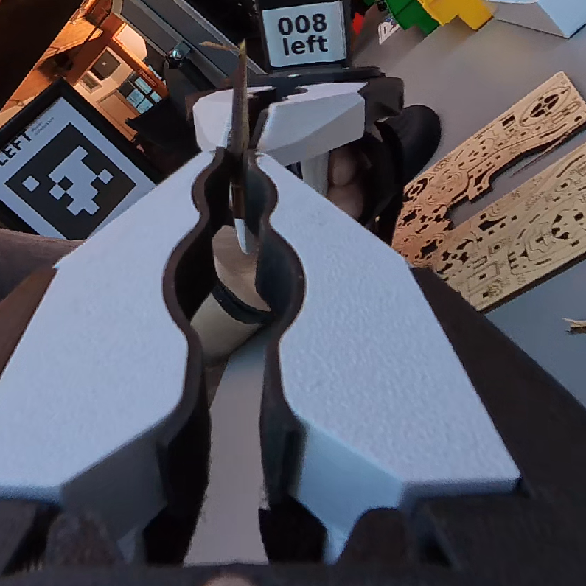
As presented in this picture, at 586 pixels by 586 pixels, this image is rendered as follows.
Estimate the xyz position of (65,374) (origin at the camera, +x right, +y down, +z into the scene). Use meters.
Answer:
(-0.030, 0.010, 0.077)

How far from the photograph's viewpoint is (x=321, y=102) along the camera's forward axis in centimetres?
18.1

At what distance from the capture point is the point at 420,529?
6.7cm

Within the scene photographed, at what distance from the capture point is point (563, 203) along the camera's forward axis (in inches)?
10.09

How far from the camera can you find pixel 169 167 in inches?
97.06

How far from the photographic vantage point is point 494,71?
1.462 ft

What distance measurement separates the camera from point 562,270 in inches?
9.17

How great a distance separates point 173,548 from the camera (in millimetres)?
284

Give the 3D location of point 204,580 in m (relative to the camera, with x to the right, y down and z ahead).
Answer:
(-0.008, 0.025, 0.057)

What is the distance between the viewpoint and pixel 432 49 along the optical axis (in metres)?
0.658

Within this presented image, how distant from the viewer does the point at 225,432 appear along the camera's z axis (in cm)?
36.1
